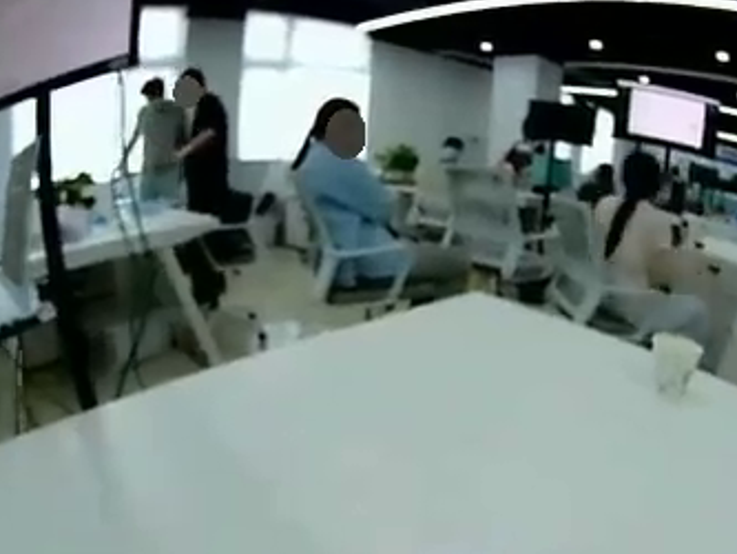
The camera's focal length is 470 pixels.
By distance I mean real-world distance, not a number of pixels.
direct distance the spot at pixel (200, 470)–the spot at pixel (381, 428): 0.199 metres
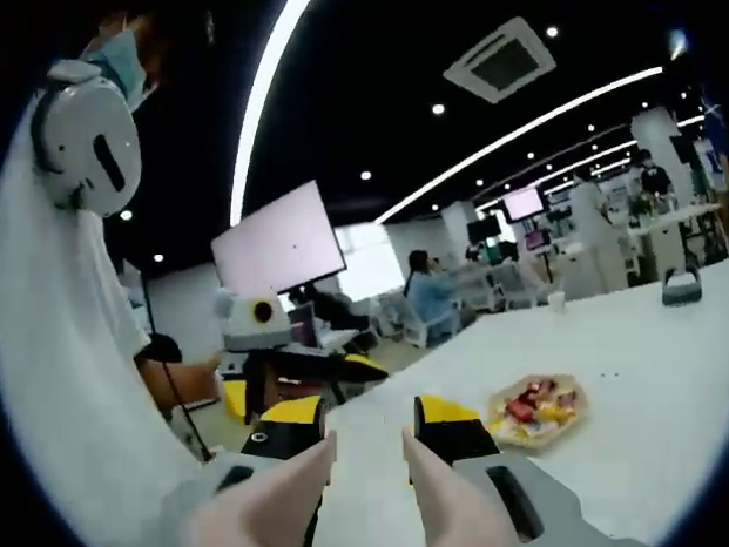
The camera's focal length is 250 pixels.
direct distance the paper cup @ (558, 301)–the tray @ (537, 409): 0.579 metres
